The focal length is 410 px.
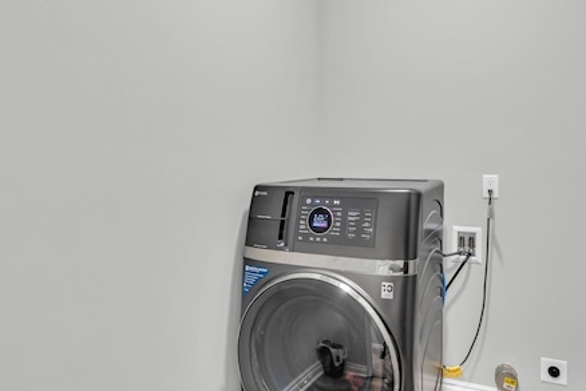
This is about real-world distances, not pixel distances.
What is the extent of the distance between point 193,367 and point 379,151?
4.32 ft

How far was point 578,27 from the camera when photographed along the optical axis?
1.63 m

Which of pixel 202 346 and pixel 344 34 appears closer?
pixel 202 346

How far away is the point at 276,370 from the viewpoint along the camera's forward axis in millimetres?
1512

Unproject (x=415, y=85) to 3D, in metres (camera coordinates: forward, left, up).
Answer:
(2.01, -0.64, 0.57)

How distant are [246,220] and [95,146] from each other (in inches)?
27.4

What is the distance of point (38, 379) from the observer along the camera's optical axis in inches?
40.7

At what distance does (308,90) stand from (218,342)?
130 centimetres

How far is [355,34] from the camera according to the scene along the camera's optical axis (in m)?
2.16

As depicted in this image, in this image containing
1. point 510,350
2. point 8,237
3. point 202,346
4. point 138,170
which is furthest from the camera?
point 510,350

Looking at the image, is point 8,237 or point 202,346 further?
point 202,346

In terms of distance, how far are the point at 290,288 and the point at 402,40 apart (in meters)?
1.39

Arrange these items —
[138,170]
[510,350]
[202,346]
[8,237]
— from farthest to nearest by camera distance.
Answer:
[510,350], [202,346], [138,170], [8,237]

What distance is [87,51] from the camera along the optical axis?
1093 mm

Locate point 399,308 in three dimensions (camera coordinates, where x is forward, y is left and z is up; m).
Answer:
(1.27, -0.34, -0.35)

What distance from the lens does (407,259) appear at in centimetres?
128

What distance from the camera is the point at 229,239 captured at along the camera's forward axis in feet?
5.30

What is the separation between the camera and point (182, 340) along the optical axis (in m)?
1.43

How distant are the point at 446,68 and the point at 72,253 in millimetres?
1734

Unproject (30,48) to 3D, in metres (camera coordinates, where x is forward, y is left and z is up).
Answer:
(0.97, 0.58, 0.33)

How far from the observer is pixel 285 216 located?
1.51 metres

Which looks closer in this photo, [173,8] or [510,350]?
[173,8]

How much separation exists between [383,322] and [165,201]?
2.56 ft
